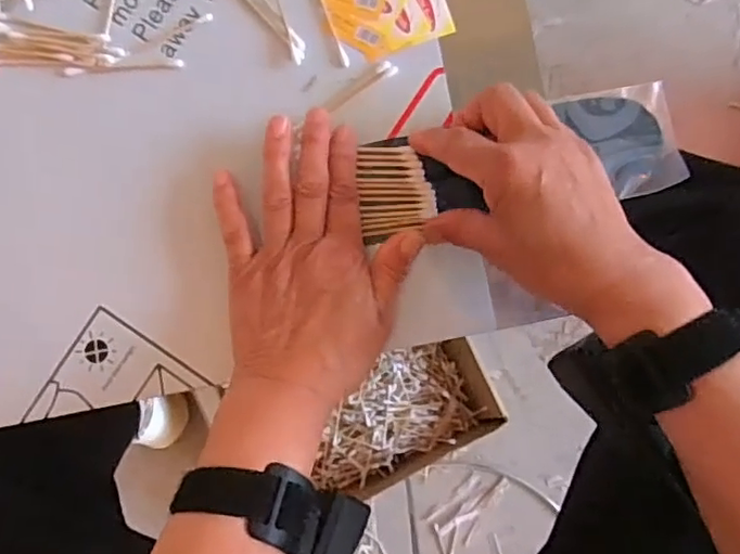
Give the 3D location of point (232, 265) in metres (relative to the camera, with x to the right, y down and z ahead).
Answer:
(-0.078, -0.007, 0.371)

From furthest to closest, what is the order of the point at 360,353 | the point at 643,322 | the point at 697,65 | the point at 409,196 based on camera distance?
1. the point at 697,65
2. the point at 409,196
3. the point at 360,353
4. the point at 643,322

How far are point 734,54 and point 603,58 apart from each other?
6.33 inches

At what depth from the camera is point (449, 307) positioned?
15.09 inches

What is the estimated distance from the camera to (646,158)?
0.388m

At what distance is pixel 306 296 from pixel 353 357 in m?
0.042

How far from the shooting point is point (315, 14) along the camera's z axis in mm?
394

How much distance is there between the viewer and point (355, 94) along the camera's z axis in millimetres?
391

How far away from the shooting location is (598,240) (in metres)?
0.310

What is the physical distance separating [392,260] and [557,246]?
0.092 meters

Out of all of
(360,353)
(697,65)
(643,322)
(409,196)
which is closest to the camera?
(643,322)

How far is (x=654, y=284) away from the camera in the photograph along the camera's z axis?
300 millimetres

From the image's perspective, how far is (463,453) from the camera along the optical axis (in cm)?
81.4

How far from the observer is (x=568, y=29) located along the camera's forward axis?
88.2 centimetres

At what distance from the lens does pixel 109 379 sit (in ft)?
1.276

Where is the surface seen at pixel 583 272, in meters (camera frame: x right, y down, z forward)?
(0.101, -0.002, 0.306)

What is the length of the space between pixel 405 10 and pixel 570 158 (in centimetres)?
14.5

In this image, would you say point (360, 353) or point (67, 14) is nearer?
point (360, 353)

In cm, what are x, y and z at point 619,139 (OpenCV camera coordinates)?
(14.9, -8.3, 38.9)

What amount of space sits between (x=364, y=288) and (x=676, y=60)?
722 mm

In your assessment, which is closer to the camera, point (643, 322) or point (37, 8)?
point (643, 322)

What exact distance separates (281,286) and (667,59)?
2.436 feet

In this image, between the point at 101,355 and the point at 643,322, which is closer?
the point at 643,322
